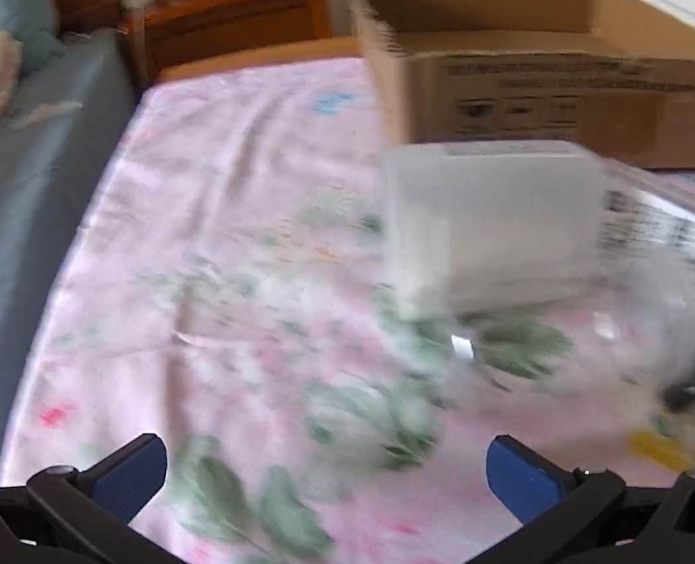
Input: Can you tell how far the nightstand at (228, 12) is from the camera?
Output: From where the picture was taken, the nightstand at (228, 12) is about 97.1 cm away.
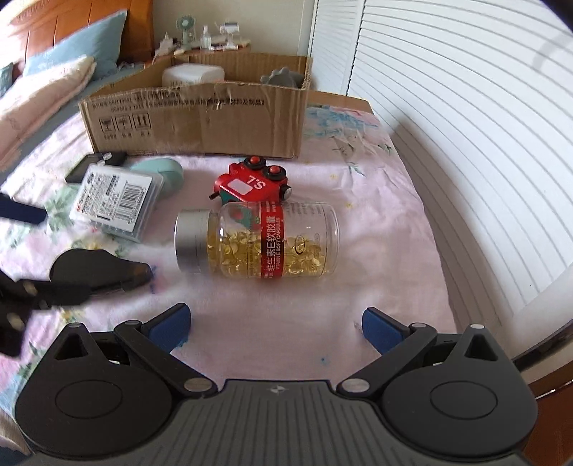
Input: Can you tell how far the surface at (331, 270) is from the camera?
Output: From where the picture was taken, the surface at (331, 270) is about 16.3 cm away.
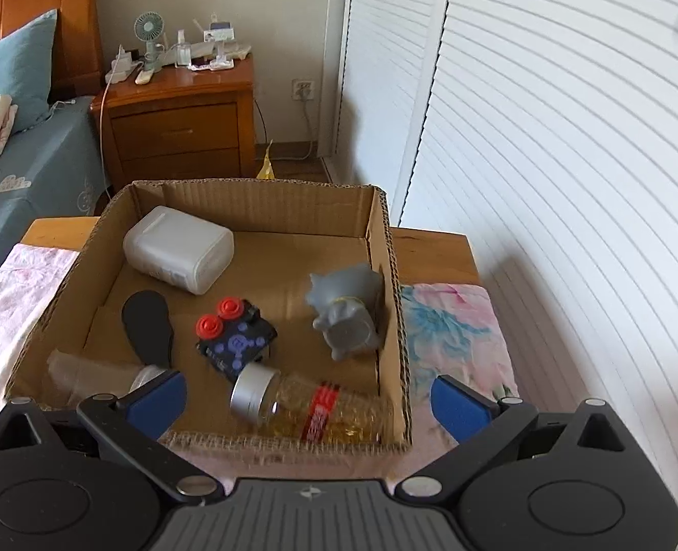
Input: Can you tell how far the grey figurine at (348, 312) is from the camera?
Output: From where the picture was taken, the grey figurine at (348, 312) is about 24.9 cm away.
